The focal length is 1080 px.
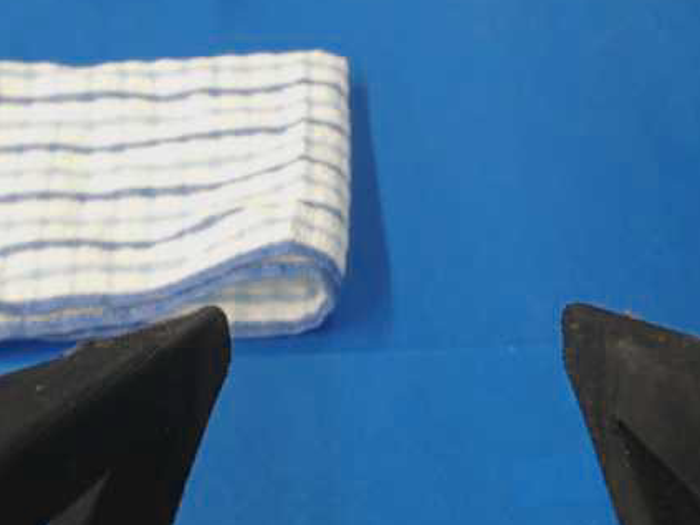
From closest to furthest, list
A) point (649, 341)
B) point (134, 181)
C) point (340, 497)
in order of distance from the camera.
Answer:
point (649, 341) → point (340, 497) → point (134, 181)

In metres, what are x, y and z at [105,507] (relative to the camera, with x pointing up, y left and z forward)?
(-0.028, 0.027, 0.122)

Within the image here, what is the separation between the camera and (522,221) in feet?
1.40

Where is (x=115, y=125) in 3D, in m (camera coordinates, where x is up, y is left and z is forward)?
(0.057, 0.097, 0.451)

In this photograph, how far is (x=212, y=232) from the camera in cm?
40.2

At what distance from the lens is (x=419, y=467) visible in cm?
35.6

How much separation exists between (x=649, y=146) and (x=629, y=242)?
5.7 cm

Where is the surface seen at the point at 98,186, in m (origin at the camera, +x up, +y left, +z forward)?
(0.030, 0.099, 0.431)

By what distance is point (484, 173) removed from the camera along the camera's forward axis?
0.44 m

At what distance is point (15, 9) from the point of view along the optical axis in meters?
0.51

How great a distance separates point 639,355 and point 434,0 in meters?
0.42

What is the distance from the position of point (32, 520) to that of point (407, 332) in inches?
11.91

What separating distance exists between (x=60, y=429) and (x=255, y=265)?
0.934ft

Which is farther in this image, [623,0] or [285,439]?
[623,0]

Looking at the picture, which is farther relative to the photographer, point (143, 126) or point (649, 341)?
point (143, 126)

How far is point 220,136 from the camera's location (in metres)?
0.44

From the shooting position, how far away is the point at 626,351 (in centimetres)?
12.8

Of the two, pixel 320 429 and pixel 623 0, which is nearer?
pixel 320 429

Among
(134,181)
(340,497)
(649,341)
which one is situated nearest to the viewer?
(649,341)

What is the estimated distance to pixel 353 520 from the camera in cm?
34.5

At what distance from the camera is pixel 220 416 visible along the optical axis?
0.37 metres

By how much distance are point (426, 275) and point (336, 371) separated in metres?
0.06

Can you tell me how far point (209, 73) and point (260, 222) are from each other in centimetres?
10.4
